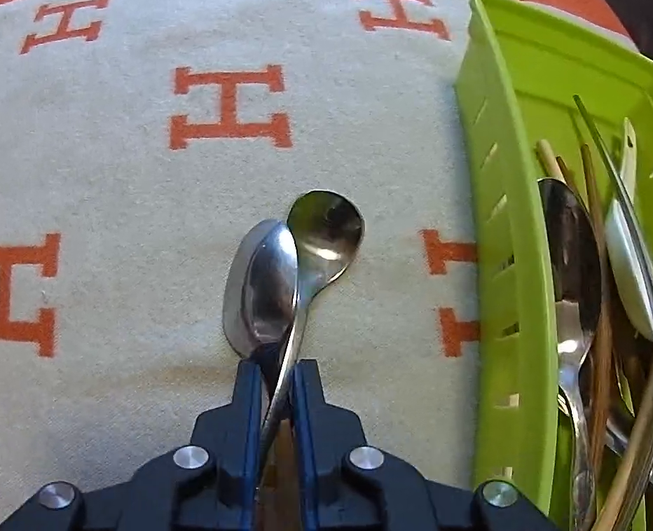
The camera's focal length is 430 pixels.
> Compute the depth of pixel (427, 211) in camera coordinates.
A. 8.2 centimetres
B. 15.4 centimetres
B
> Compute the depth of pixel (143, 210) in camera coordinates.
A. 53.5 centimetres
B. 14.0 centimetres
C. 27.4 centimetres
B
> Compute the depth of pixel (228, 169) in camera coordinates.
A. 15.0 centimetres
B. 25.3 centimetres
A
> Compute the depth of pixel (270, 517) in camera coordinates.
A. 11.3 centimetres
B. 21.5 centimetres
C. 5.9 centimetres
A
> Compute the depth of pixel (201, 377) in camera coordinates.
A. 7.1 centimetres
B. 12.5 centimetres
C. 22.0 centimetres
B
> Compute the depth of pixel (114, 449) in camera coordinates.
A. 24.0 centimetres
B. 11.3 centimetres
B
